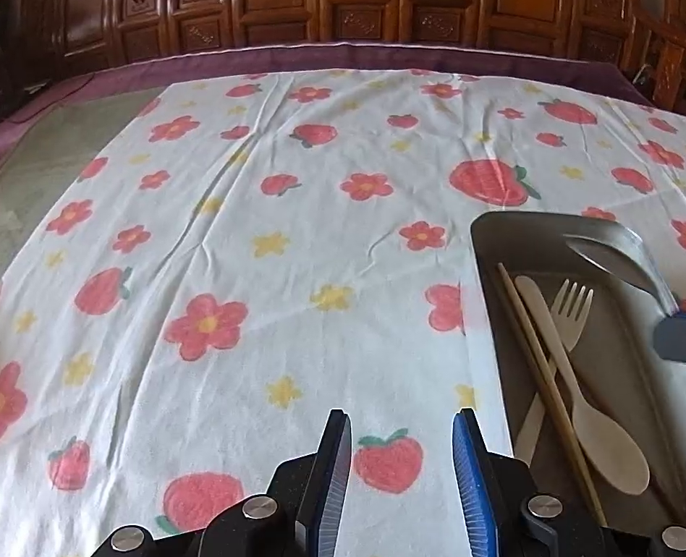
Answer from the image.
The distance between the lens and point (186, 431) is 23.1 cm.
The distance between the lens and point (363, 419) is 23.1 cm.
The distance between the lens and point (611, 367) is 23.9 cm.
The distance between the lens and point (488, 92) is 54.8 cm.
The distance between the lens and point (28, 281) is 33.5 cm.
